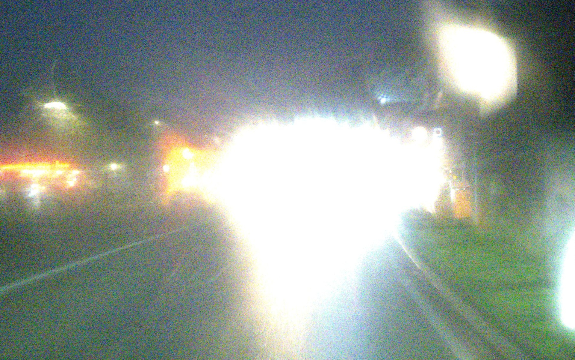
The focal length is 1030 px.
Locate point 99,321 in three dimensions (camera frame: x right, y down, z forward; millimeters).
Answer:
(-1739, 1341, 9582)

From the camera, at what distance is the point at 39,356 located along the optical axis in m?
7.81

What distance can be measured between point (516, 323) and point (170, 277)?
553 centimetres

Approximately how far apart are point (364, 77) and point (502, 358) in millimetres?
34569

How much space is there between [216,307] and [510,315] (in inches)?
119

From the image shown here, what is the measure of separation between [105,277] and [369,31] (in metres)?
30.7

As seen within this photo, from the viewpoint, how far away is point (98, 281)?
41.3 ft

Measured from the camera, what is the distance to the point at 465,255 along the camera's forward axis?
14.9 metres

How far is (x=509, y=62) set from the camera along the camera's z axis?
68.4 ft

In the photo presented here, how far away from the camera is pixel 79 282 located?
12540 millimetres

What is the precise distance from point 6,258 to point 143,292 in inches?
191

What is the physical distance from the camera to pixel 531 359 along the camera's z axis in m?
7.70

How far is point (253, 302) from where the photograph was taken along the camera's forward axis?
36.3ft

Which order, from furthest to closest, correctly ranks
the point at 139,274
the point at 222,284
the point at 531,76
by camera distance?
1. the point at 531,76
2. the point at 139,274
3. the point at 222,284

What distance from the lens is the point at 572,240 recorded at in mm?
8543

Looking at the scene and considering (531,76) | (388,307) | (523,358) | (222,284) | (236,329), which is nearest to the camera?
(523,358)

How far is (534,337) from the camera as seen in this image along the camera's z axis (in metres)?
8.46

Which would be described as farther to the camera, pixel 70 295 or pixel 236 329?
pixel 70 295

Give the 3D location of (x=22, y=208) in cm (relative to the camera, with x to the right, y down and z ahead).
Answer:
(-685, 83, 2669)

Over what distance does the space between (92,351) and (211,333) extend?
1.21 meters

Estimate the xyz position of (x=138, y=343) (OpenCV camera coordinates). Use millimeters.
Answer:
(-1219, 1370, 8499)

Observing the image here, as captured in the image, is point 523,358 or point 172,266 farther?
point 172,266

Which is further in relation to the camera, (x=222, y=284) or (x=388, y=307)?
(x=222, y=284)
